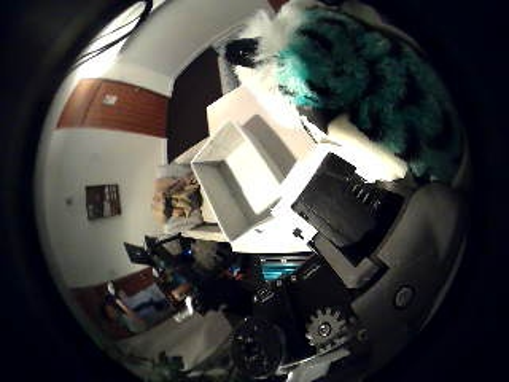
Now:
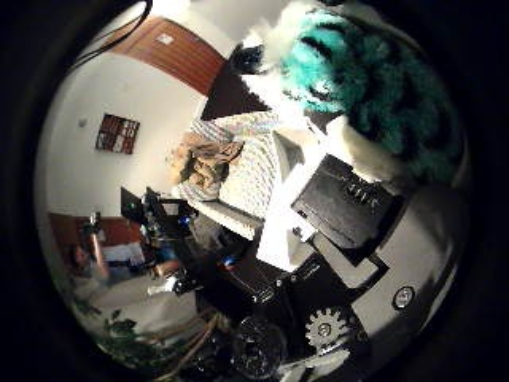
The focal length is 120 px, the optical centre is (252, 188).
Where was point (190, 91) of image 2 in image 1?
[148, 140]
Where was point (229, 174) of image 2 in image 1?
[204, 197]
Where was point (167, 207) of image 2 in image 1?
[168, 246]
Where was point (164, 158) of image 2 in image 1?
[148, 207]
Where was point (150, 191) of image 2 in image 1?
[148, 239]
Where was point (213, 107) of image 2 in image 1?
[173, 146]
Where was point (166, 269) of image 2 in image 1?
[180, 293]
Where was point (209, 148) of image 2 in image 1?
[178, 185]
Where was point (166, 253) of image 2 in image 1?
[177, 281]
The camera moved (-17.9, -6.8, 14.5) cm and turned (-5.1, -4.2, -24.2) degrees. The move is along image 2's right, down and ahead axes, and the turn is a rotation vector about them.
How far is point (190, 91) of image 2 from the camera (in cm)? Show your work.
Same point in image 1: (148, 140)
Lens distortion: too large to triangulate
Depth by eye ≈ 176.7 cm
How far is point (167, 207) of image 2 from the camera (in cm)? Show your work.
Same point in image 1: (168, 246)
Lens distortion: too large to triangulate
Depth by eye ≈ 202.9 cm
